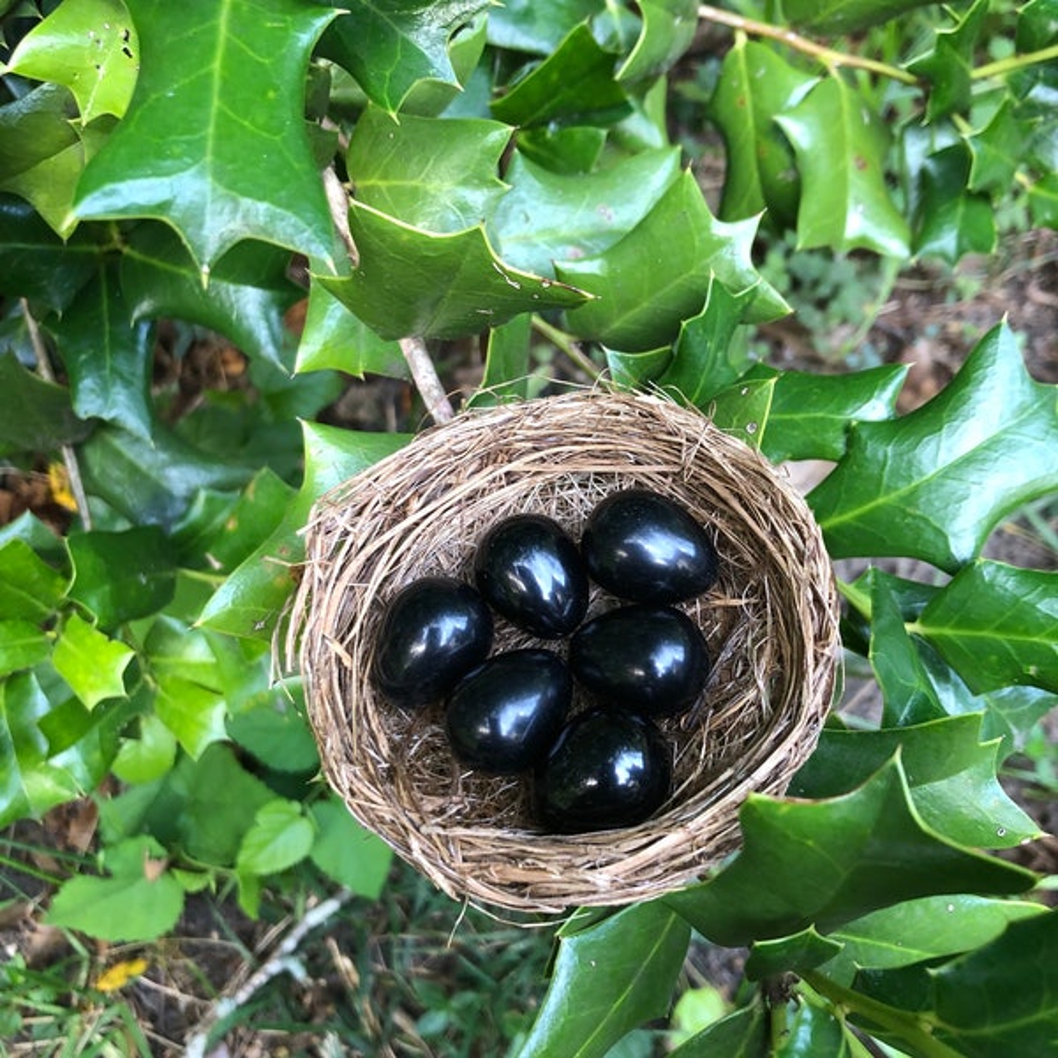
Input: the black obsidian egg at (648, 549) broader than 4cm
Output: nope
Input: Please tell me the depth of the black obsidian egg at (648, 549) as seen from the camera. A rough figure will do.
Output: 30cm
